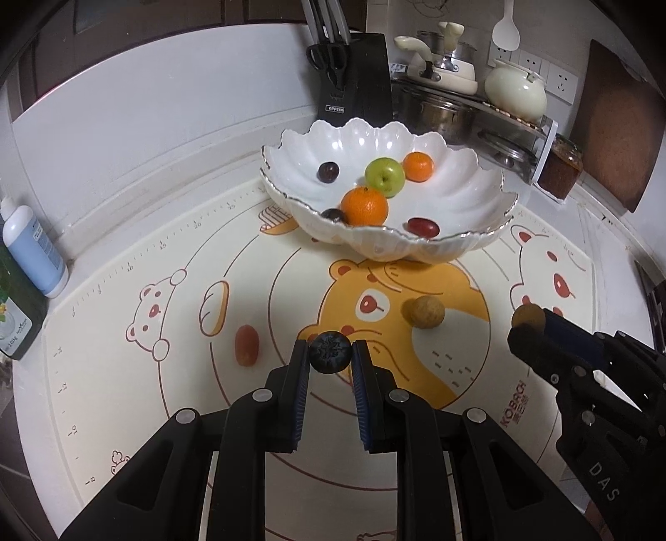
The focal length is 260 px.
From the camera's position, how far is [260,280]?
0.222m

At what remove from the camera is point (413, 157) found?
1.013 feet

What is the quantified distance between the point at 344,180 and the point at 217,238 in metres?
0.177

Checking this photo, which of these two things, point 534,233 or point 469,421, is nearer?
point 469,421

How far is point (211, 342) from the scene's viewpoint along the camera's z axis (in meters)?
0.181

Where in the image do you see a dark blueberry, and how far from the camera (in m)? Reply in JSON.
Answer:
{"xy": [330, 351], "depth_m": 0.117}

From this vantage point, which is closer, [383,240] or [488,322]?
[383,240]

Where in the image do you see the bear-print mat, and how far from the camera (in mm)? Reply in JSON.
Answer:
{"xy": [125, 400], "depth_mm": 140}

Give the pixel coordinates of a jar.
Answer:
(560, 167)

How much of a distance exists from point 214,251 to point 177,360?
119 millimetres

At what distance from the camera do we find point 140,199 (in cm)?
29.2

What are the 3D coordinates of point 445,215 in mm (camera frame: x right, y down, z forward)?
(141, -82, 283)

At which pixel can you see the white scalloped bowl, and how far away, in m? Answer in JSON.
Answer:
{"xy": [470, 196], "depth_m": 0.284}

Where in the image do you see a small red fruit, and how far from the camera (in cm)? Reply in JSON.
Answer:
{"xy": [247, 351], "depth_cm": 16.8}

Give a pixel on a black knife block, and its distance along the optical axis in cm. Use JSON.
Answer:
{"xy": [354, 79], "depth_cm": 33.0}

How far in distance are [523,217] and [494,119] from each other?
0.411 metres

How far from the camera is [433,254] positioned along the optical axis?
0.606 ft

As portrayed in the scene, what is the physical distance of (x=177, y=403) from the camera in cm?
14.7

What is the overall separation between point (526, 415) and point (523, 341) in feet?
0.348

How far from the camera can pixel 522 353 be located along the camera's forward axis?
0.102 metres

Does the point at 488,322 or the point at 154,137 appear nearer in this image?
the point at 488,322

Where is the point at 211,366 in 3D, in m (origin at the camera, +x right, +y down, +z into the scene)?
(-0.088, 0.062, 0.169)

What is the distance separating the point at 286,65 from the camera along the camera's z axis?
335 mm
